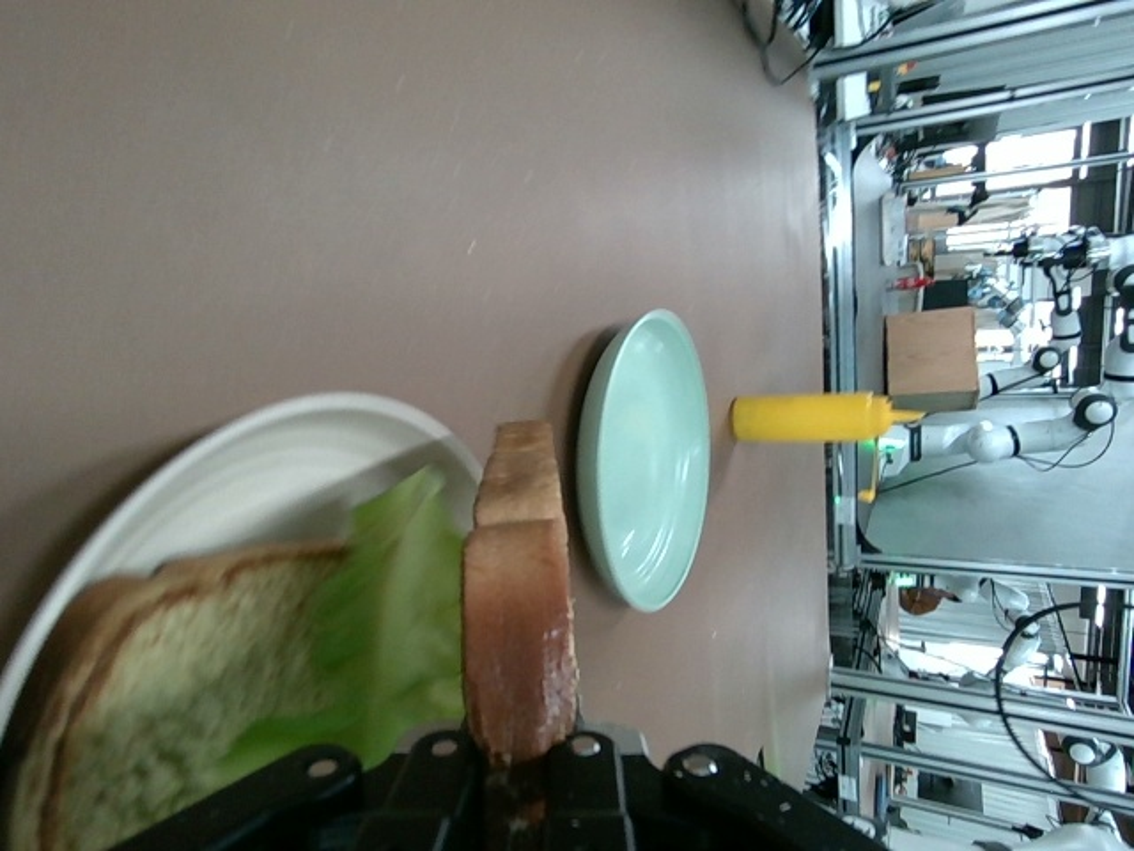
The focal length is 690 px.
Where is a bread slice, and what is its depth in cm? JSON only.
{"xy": [521, 672], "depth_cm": 11.8}
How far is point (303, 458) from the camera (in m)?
0.23
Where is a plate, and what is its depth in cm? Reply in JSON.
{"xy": [644, 426], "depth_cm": 50.0}
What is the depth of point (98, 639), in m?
0.16
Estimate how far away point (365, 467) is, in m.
0.25
